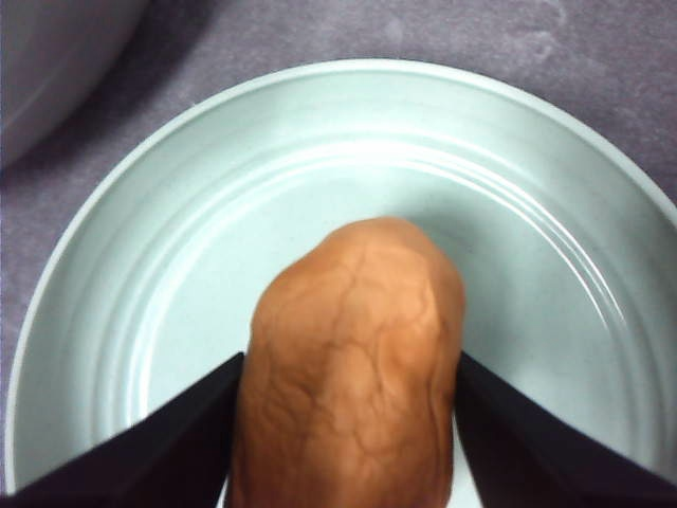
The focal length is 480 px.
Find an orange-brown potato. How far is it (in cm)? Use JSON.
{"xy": [346, 396], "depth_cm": 8.7}
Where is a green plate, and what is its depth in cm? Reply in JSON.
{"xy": [557, 233], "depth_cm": 13.9}
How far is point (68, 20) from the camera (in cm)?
14.1
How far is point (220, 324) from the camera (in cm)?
16.1
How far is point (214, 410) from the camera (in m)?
0.098
